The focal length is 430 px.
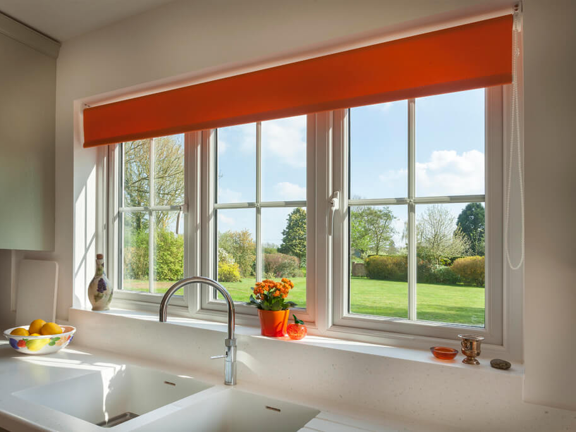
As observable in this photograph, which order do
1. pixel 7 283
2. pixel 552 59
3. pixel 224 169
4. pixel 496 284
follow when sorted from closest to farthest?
pixel 552 59 → pixel 496 284 → pixel 224 169 → pixel 7 283

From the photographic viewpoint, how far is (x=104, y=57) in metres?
2.22

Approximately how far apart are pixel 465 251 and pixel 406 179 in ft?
1.07

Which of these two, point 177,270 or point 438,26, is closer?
point 438,26

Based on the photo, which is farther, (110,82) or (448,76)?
(110,82)

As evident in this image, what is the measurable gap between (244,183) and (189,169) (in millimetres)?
309

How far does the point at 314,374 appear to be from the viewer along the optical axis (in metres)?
1.55

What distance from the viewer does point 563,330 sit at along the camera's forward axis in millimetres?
1189

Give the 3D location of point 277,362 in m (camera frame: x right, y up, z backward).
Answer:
(-0.04, -0.55, -1.63)

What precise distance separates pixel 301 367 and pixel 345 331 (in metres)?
0.23

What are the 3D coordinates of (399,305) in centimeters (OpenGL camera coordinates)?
(42, -33, -162)

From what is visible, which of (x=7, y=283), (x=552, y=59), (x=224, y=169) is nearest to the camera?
(x=552, y=59)

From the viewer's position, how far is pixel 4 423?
131 centimetres

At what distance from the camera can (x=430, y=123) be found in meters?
1.57

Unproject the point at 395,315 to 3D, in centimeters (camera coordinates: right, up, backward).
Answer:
(40, -37, -163)

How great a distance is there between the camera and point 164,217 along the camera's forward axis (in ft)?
7.30

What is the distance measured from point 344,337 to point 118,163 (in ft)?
5.19

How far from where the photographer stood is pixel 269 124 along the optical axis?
193 centimetres

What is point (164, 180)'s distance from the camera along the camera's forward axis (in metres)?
2.24

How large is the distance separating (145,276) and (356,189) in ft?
4.13

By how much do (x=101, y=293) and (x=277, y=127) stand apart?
1.24 m

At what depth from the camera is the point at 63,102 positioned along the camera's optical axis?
2.38 meters

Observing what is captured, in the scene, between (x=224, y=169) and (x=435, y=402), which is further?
(x=224, y=169)
